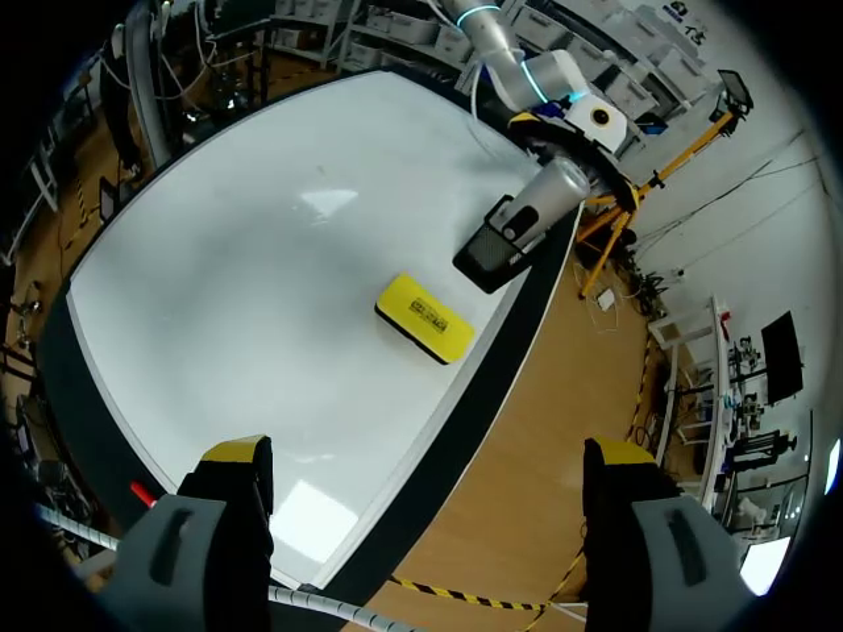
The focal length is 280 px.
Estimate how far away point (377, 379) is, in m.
0.289
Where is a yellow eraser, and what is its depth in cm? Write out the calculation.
Location: (405, 303)
Edges: (386, 289), (465, 352)
Apparent size = sqrt((465 - 386)^2 + (352 - 289)^2) = 101 px
Real size: about 11.1 cm
Distance = focal length * real size / apparent size = 280 * 11.1 / 101 = 30.8 cm
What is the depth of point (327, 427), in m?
0.255
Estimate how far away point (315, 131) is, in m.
0.372
